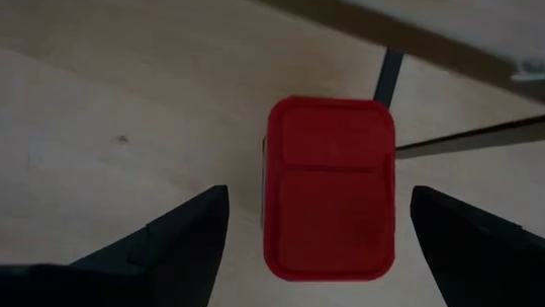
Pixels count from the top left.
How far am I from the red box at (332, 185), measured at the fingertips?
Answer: 0.3 inches
